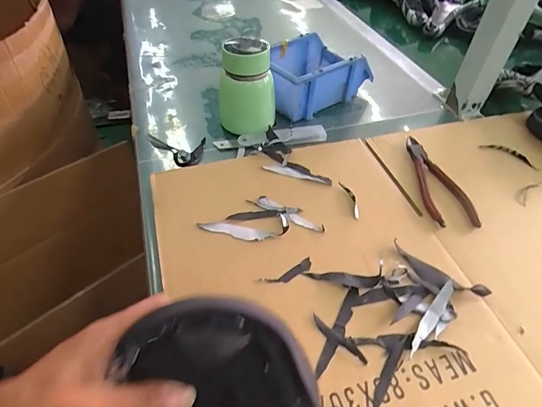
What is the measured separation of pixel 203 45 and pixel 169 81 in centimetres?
15.7

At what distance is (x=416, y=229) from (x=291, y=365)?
244mm

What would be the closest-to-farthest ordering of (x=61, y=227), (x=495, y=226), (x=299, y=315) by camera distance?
(x=299, y=315) < (x=495, y=226) < (x=61, y=227)

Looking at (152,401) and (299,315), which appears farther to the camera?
(299,315)

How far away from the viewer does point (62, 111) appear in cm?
80.3

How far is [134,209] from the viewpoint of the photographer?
843 millimetres

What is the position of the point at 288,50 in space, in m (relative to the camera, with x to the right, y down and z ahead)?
(0.030, -0.256, 0.599)

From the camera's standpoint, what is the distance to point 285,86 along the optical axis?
0.52 meters

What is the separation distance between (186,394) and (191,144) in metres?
0.40

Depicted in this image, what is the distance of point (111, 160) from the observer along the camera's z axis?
0.77 metres

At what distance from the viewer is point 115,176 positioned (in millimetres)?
788

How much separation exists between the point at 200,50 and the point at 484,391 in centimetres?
70.5

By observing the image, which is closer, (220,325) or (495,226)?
(220,325)

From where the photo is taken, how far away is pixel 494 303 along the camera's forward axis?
1.135 ft

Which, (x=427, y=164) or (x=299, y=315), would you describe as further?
(x=427, y=164)

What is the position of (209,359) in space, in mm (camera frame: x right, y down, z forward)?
(-38, 97, 223)

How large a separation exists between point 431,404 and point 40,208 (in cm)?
77.4

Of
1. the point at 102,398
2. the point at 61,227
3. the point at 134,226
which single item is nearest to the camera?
the point at 102,398

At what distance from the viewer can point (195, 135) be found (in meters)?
0.55

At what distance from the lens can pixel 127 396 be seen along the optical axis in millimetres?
205

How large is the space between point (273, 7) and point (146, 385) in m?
1.26

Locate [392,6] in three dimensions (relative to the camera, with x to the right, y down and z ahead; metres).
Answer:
(0.318, -0.515, 0.940)

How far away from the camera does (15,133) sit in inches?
27.08
